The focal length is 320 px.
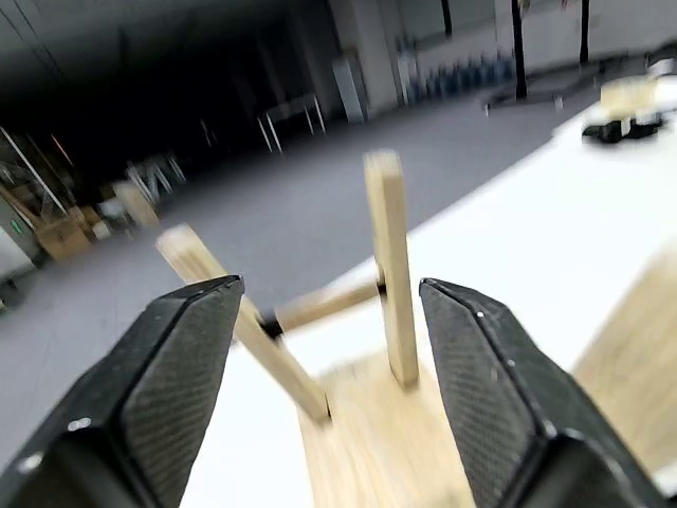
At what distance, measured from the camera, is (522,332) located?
6.5 cm

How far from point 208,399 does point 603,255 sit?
1.609 feet

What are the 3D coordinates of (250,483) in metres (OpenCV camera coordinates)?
(-0.080, 0.193, 0.292)

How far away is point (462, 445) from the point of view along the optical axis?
7.2cm

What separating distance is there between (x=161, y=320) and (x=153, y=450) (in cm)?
2.4

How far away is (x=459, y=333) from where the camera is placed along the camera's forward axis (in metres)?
0.074

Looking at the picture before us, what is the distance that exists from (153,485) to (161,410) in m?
0.013

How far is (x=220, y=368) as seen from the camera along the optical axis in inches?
3.40

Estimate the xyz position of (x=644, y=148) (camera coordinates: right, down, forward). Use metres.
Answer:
(0.569, -0.227, 0.589)

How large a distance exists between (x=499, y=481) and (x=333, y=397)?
0.304 meters

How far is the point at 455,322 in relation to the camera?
76 mm

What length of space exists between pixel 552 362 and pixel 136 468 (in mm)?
74

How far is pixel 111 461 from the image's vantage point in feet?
0.161

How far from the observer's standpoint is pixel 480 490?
64 millimetres

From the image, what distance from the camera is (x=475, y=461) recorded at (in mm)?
66

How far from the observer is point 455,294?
0.079 metres

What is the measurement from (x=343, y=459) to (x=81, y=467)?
10.98 inches

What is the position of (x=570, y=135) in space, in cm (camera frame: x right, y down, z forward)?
(52.8, -30.7, 72.9)
